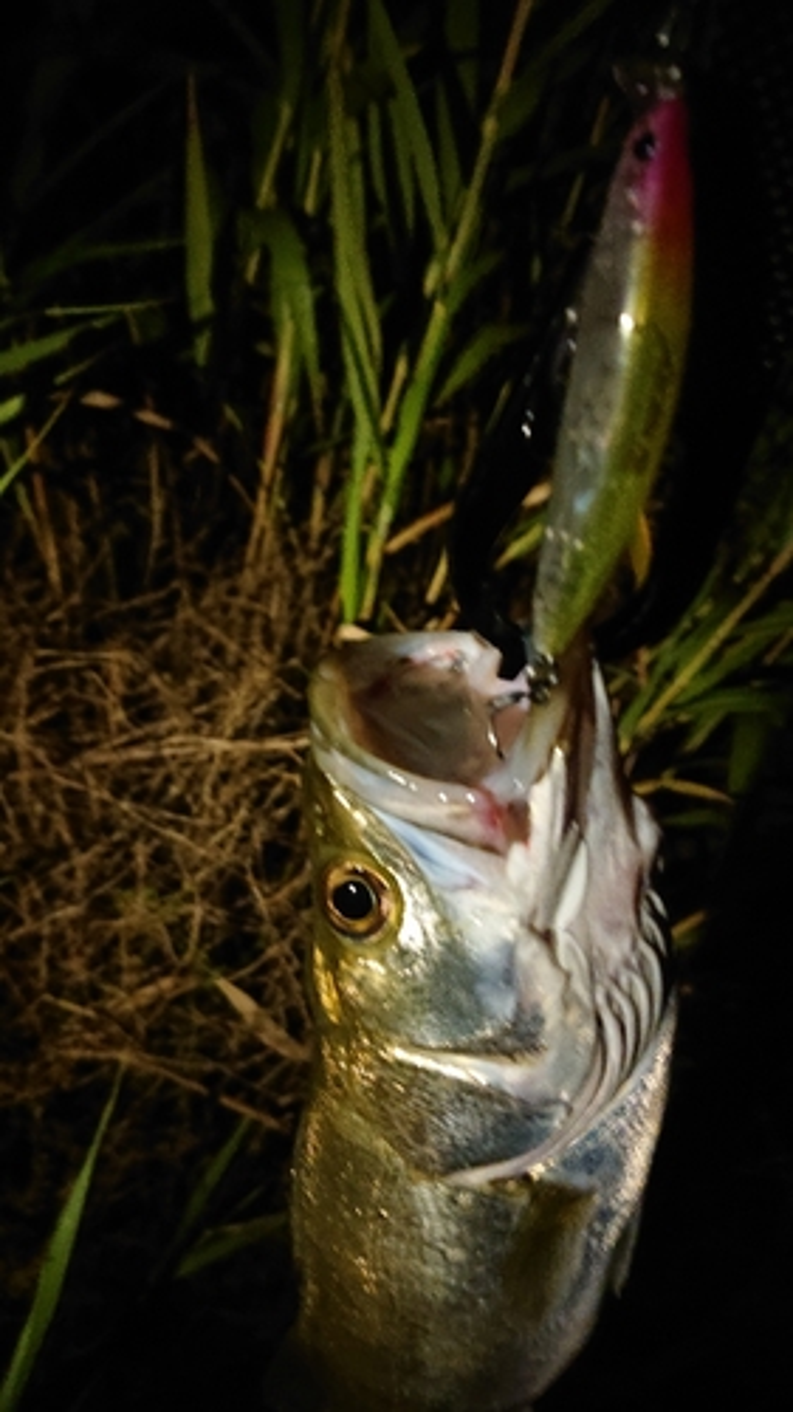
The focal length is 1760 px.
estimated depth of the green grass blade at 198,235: 54.0 centimeters.
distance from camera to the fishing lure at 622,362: 33.9 centimeters.
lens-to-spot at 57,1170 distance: 64.9 centimeters.
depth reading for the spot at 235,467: 60.5 centimeters.
